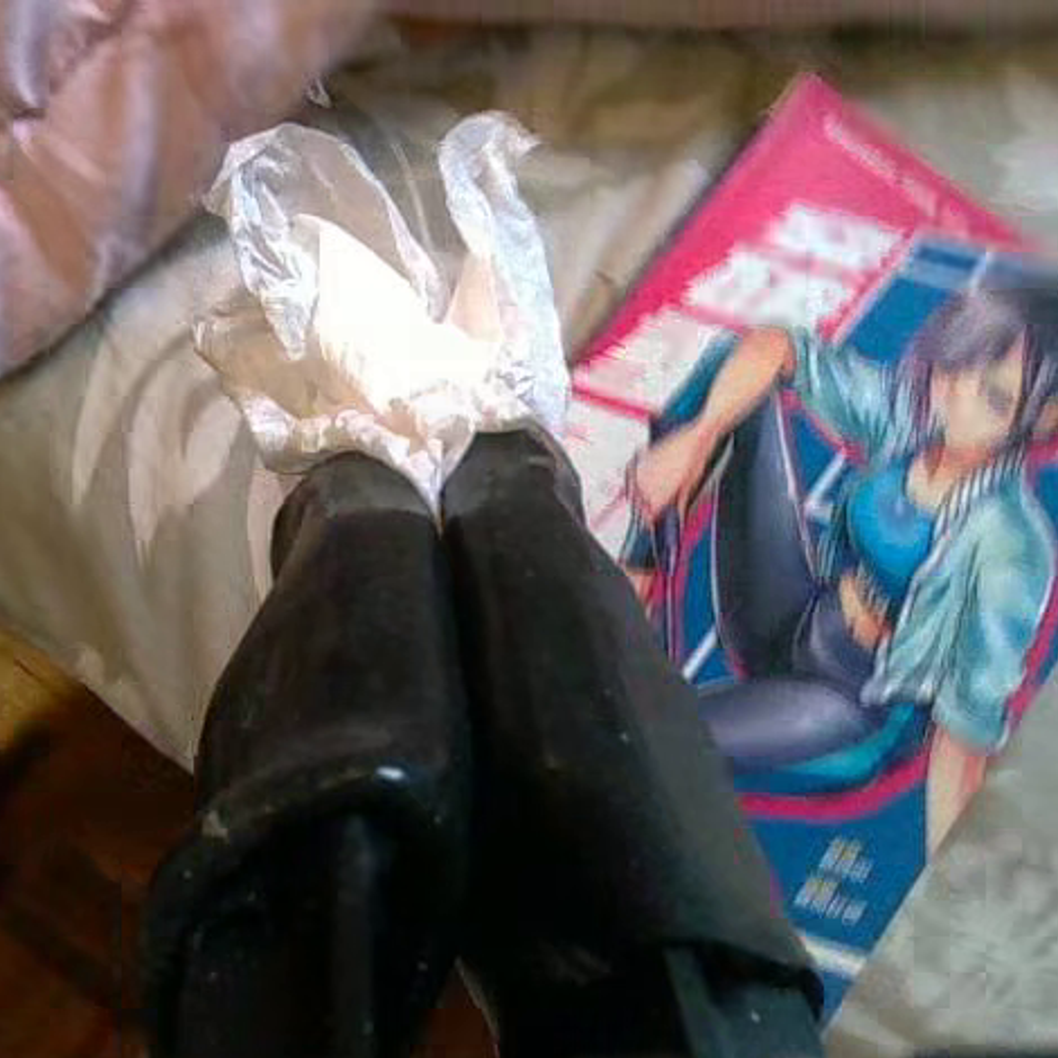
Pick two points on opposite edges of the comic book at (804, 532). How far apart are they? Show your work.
Actual span ≈ 13.4 cm
Opposite edges: (577, 360), (1028, 701)
Apparent span = √((1028 − 577)² + (701 − 360)²) = 565 px
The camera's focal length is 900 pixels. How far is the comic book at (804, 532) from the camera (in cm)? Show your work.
Depth = focal length × actual span / apparent span = 900 × 13.4 / 565 = 21.3 cm
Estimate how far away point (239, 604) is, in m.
0.241
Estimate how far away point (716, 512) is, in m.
0.212
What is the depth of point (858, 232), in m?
0.215
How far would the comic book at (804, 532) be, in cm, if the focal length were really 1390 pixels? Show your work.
Depth = focal length × actual span / apparent span = 1390 × 13.4 / 565 = 33.0 cm
